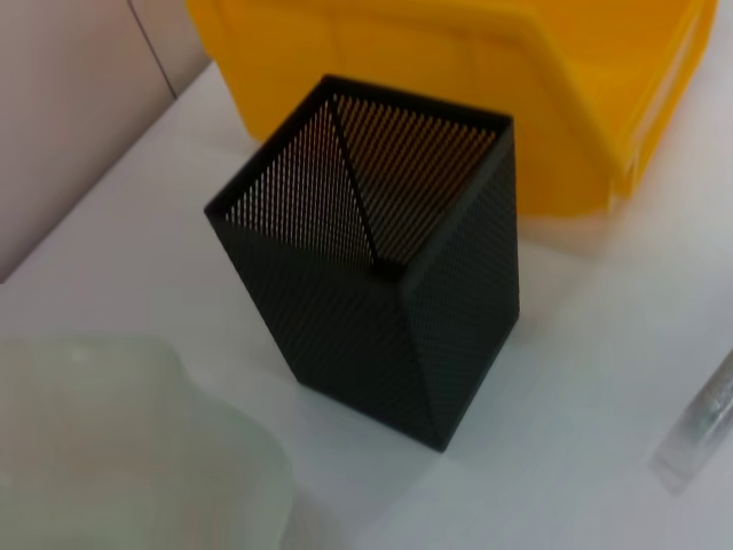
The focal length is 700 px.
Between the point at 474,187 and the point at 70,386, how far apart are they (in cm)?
18.3

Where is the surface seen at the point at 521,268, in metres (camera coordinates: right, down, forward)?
(0.073, -0.004, 0.311)

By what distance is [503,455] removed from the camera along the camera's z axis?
0.853 feet

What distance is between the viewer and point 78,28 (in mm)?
377

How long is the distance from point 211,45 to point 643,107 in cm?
19.7

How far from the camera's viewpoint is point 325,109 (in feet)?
0.813

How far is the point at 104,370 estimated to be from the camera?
28.3cm

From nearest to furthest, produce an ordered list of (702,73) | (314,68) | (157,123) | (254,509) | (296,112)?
1. (296,112)
2. (254,509)
3. (314,68)
4. (702,73)
5. (157,123)

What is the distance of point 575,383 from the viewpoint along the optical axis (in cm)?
27.3

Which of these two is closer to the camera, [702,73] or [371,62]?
[371,62]

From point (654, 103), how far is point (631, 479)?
5.76 inches

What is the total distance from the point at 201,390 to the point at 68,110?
0.617 feet

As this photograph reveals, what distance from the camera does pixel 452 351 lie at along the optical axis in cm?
23.3

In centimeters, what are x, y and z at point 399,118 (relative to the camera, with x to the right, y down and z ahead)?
(1.4, -5.5, 23.9)

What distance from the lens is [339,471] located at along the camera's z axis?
10.58 inches

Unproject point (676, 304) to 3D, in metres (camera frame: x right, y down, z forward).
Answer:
(0.129, 0.011, 0.286)

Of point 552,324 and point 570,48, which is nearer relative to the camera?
point 552,324

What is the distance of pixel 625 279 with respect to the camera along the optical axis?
29.7 cm

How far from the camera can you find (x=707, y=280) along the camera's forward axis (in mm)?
290

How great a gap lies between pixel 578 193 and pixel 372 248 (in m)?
0.089

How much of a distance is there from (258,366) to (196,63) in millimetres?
242

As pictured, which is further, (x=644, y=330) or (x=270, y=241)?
(x=644, y=330)

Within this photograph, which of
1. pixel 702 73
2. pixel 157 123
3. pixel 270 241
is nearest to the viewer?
pixel 270 241
